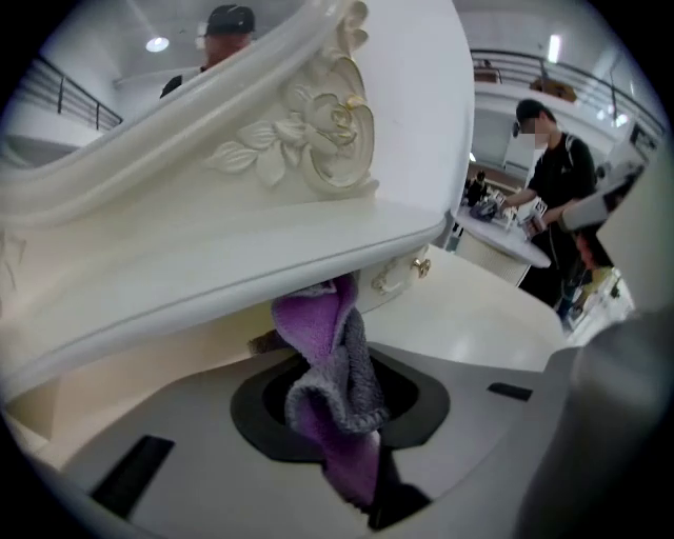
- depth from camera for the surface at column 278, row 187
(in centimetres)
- roughly 15.5 centimeters
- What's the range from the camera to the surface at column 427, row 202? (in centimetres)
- roughly 54.7 centimeters
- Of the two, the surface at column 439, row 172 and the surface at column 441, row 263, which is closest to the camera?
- the surface at column 441, row 263
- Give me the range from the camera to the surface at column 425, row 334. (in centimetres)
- roughly 14.1 centimeters
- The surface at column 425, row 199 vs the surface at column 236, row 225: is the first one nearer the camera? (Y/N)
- N
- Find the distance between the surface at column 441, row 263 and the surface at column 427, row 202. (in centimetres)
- roughly 40.4 centimeters
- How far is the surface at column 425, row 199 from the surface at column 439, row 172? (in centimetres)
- roughly 16.0 centimeters
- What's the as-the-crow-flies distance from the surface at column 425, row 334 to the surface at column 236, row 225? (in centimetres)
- roughly 20.2 centimeters
